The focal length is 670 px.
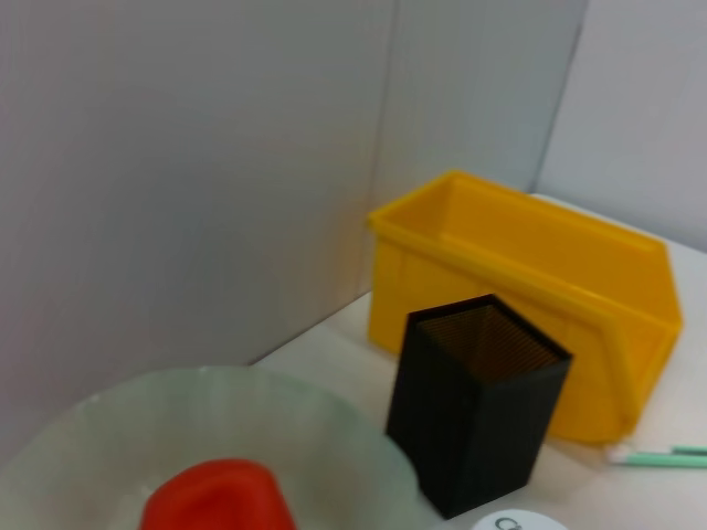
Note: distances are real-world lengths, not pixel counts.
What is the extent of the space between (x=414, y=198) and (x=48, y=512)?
332 millimetres

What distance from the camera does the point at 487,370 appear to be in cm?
45.7

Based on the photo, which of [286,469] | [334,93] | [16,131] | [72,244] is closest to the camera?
[16,131]

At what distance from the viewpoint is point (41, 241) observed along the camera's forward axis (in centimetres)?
32.9

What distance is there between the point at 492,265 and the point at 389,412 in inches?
4.71

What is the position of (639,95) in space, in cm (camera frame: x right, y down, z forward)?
(34.5, -20.3, 80.0)

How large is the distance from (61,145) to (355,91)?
231 millimetres

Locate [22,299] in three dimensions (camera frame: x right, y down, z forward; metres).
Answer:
(-0.159, 0.016, 0.334)

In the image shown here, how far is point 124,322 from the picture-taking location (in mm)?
395

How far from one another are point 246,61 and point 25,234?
15.6 cm

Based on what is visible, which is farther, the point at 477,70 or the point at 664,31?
the point at 664,31

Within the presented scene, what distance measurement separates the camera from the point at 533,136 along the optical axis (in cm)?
82.7

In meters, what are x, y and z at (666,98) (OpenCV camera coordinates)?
(0.370, -0.196, 0.785)

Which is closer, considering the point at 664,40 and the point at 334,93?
the point at 334,93

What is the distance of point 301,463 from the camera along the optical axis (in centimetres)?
41.1

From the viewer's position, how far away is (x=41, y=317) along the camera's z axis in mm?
347

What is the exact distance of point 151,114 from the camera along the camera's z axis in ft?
1.150

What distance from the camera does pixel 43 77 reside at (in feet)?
0.972

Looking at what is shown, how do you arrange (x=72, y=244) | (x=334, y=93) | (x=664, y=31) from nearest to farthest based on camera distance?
(x=72, y=244) → (x=334, y=93) → (x=664, y=31)

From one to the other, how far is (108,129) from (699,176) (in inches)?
27.86

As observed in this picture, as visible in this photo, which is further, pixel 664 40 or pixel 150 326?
pixel 664 40

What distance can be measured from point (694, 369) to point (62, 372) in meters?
0.504

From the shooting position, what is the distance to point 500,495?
1.423 feet
